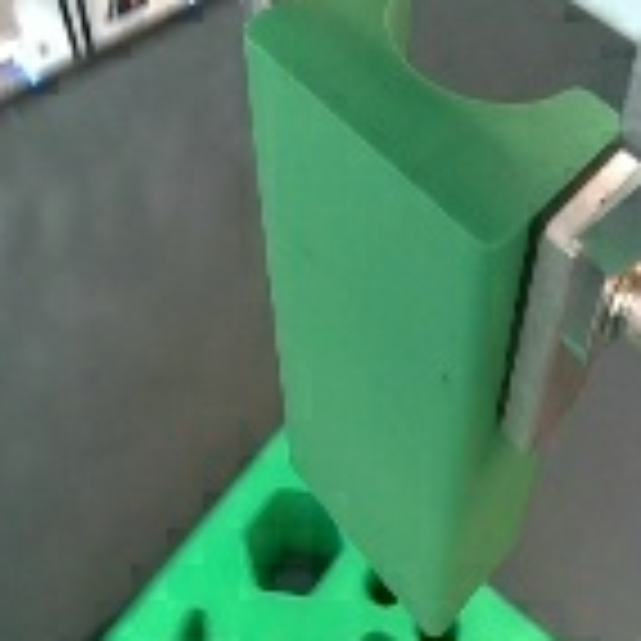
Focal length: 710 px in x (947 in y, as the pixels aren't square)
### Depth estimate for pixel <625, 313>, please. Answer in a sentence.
I'd estimate 11 cm.

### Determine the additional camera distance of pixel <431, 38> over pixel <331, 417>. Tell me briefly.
33 cm behind.

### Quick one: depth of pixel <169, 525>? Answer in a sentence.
Its depth is about 42 cm.

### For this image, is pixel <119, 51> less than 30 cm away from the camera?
No

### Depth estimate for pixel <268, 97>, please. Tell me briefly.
Around 14 cm.

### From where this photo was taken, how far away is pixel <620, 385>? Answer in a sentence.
Its depth is about 47 cm.

